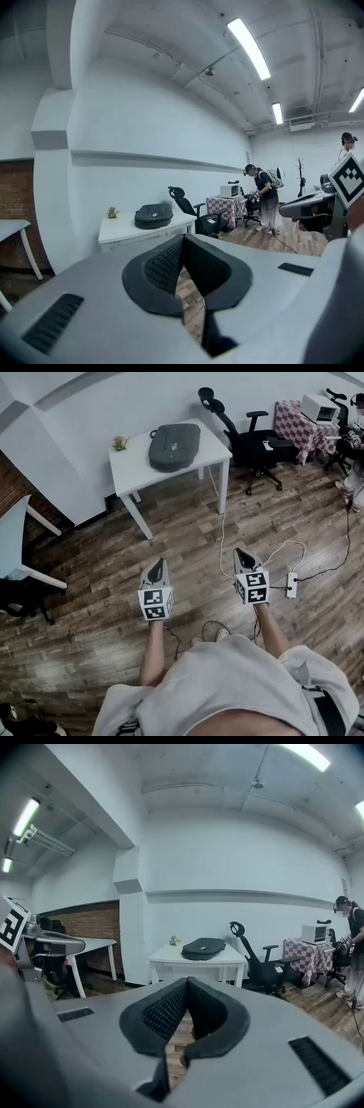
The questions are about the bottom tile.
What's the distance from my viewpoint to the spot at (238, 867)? As far as I can tell, the spot at (238, 867) is 1.28 metres from the camera.
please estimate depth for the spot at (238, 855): Seen from the camera, the spot at (238, 855) lies at a depth of 1.27 metres.
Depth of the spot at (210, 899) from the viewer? The spot at (210, 899) is at a depth of 1.50 metres.
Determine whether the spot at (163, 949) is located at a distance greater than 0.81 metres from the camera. Yes
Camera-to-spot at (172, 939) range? The spot at (172, 939) has a depth from the camera of 1.30 metres.
